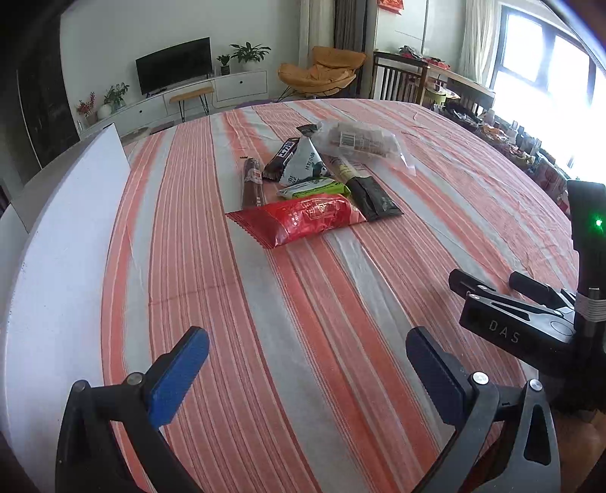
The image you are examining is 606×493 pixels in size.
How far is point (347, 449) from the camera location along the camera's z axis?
0.10 metres

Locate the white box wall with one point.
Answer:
(60, 246)

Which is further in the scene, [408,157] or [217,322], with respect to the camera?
[408,157]

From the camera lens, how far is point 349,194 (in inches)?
8.73

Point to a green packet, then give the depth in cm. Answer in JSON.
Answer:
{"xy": [314, 186], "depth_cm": 22.4}

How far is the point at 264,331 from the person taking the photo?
0.15 m

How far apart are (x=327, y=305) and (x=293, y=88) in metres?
2.10

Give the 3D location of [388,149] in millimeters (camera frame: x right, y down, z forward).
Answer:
(108, -146, 268)

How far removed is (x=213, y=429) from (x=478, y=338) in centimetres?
20.6

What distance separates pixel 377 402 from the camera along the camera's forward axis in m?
0.12

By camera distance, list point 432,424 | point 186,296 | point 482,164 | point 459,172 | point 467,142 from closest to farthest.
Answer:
point 432,424 < point 186,296 < point 459,172 < point 482,164 < point 467,142

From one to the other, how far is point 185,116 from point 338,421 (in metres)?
2.83

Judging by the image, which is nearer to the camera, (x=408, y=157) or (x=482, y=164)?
(x=408, y=157)

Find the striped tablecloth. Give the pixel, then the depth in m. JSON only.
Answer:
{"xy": [303, 311], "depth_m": 0.163}

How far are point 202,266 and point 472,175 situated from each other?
16.74 inches

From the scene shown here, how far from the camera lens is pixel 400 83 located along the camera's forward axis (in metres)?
1.57

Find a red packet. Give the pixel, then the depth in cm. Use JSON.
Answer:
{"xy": [303, 218], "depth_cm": 15.6}

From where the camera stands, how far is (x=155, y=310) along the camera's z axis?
0.514ft

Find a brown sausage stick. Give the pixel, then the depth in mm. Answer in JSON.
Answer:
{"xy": [252, 183], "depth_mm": 231}

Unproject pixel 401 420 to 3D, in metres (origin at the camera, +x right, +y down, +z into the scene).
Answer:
(0.061, 0.101, 0.113)

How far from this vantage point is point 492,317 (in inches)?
3.88

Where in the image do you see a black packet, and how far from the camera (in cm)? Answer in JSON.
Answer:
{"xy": [373, 197], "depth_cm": 23.1}

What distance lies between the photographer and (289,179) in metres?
0.24
